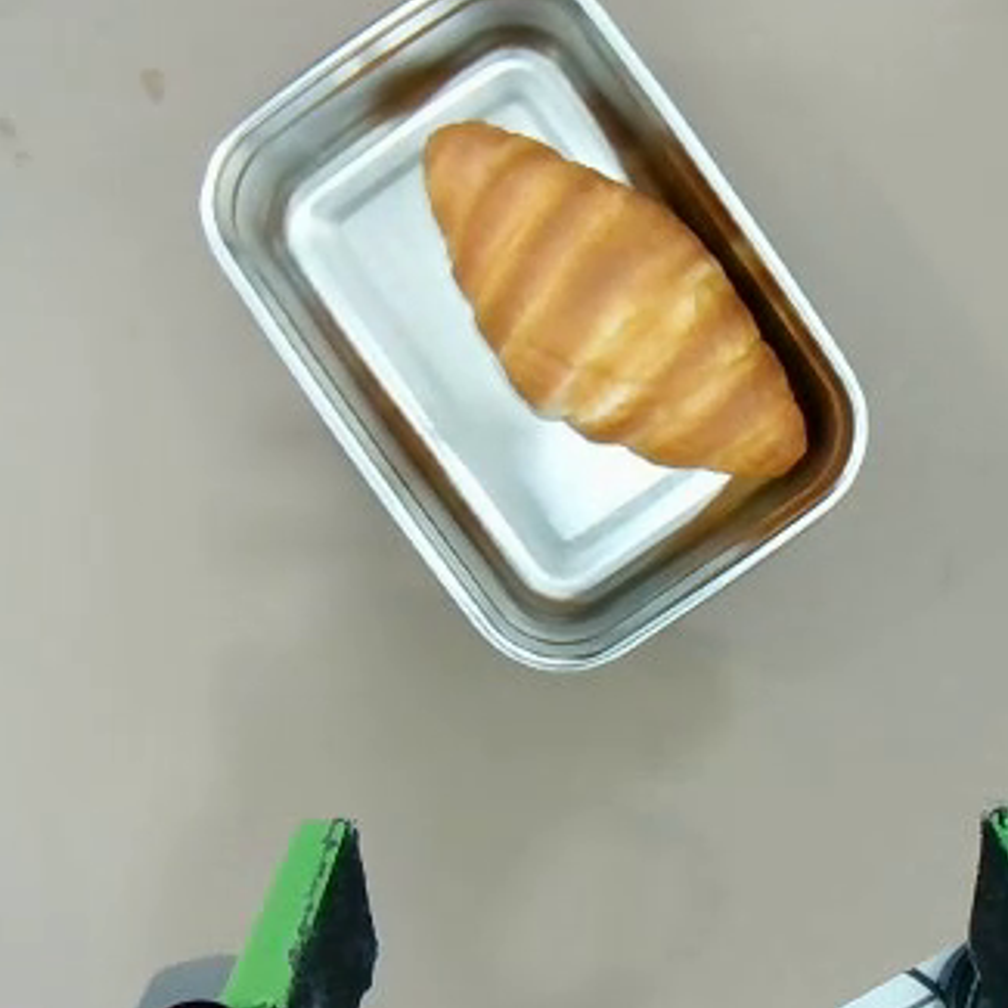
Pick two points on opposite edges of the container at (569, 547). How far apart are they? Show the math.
Actual size ~ 18.9 cm
Edges: (346, 43), (724, 585)
Apparent size = sqrt((724 - 346)**2 + (585 - 43)**2) = 661 px
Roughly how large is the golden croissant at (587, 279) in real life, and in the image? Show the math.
Actual size ~ 12.3 cm
Edges: (487, 124), (707, 466)
Apparent size = sqrt((707 - 487)**2 + (466 - 124)**2) = 407 px
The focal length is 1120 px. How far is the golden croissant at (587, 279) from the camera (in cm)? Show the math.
Distance from the camera = focal length * actual size / apparent size = 1120 * 12.3 / 407 = 33.8 cm
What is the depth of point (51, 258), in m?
0.343
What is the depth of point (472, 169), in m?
0.319
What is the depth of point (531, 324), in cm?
31.7
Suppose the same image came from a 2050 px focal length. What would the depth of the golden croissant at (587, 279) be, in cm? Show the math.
Distance from the camera = focal length * actual size / apparent size = 2050 * 12.3 / 407 = 62.0 cm
